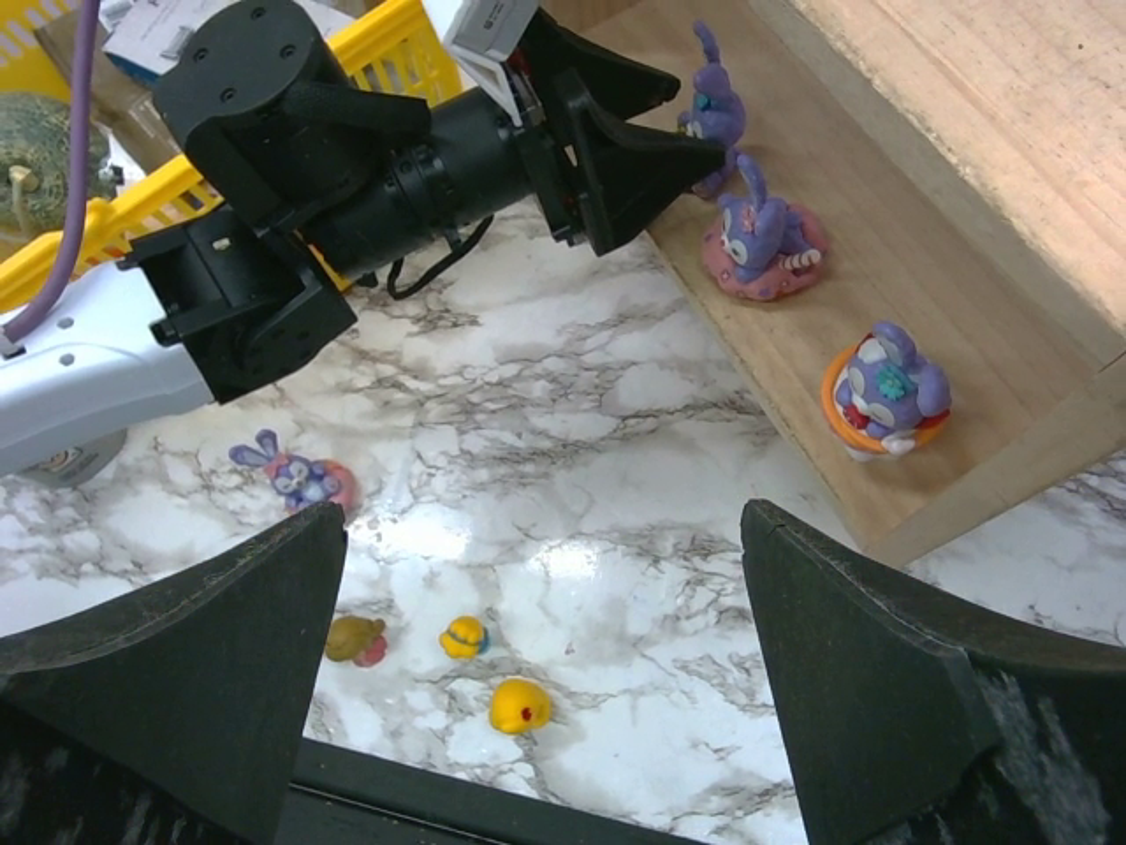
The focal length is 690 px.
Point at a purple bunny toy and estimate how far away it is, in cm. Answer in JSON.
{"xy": [716, 118], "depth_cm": 35.8}
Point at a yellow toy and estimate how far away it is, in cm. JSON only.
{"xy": [521, 705], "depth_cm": 48.3}
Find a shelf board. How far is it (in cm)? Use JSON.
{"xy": [905, 268], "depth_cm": 36.7}
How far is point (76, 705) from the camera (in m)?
0.069
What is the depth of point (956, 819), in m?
0.071
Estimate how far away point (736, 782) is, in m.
0.489
